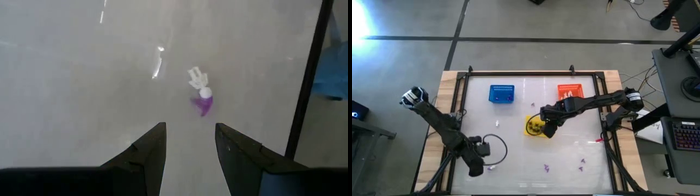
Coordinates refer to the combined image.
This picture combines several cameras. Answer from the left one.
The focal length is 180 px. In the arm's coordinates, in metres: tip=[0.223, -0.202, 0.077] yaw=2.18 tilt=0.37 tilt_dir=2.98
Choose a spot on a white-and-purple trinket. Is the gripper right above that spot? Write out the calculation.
White-and-purple trinket: pixel (205, 95)
Spot straight below the gripper: (165, 112)
Offset right in the image ≈ 0.043 m
Offset up in the image ≈ 0.018 m
Image right, in the arm's axes = (cos(yaw), sin(yaw)) = (cos(2.18), sin(2.18)) = (-0.572, 0.820)
Image up, in the arm's axes = (-sin(yaw), cos(yaw)) = (-0.820, -0.572)
Move = offset right · image right + offset up · image up = 0.043 · (-0.572, 0.820) + 0.018 · (-0.820, -0.572) = (-0.039, 0.025) m
Target = tip + move = (0.223, -0.202) + (-0.039, 0.025) = (0.184, -0.177) m
Distance to move = √((-0.039)² + 0.025²) = 0.046 m
Lined up (within 0.02 m)? 0.046 ≥ 0.02, so no
